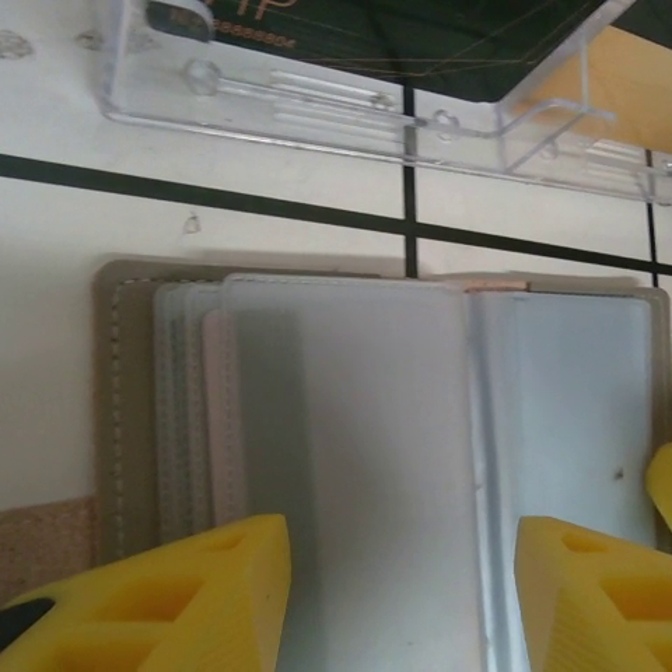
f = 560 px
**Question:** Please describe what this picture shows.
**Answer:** An open card holder with clear plastic sleeves lies on a white surface with dark lines, between yellow gripper fingers and near a clear plastic holder with a dark card in it.

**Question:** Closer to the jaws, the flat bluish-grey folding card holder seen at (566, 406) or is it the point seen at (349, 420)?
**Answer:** point seen at (349, 420)

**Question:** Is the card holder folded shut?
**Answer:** No, it is lying open.

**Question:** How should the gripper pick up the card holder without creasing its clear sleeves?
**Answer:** Grip the stitched cover edge gently.

